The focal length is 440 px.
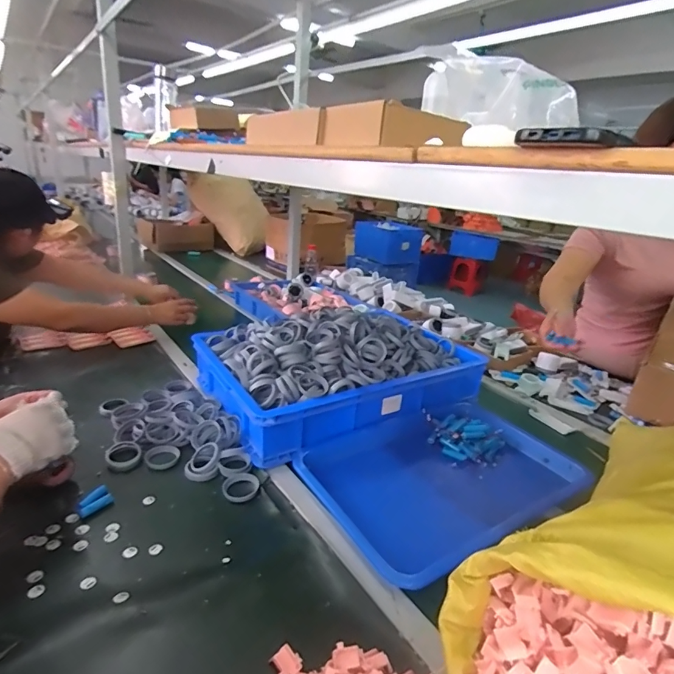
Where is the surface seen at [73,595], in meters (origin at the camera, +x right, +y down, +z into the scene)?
(-0.333, 0.327, 0.556)

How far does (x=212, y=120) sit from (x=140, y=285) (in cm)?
62.0

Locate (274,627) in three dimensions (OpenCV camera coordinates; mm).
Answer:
(-75, 350, 530)

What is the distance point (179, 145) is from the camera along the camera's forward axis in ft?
3.313

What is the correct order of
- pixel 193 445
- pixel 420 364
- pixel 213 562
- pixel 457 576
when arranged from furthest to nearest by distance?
1. pixel 420 364
2. pixel 193 445
3. pixel 213 562
4. pixel 457 576

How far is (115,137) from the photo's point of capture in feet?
4.699

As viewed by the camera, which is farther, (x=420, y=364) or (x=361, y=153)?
(x=420, y=364)

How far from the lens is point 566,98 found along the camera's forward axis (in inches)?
25.78

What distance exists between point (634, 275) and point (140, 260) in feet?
8.270

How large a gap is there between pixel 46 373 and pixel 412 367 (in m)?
0.939

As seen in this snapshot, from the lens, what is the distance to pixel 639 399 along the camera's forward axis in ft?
3.354

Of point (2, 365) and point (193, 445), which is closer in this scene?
point (193, 445)

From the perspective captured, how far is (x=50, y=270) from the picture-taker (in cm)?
144.8

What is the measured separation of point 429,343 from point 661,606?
2.680 ft

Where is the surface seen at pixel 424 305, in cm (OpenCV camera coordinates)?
(33.3, -12.2, 167.5)

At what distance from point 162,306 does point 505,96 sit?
1.034 m

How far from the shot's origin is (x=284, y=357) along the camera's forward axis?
89.7cm

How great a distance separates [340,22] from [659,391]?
5.386ft

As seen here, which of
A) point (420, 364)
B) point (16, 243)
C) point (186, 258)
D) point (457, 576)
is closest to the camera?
point (457, 576)

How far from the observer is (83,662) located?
479 mm

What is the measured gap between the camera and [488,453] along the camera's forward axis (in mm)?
875

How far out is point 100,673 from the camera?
0.471 meters

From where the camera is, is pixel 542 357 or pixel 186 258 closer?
pixel 542 357
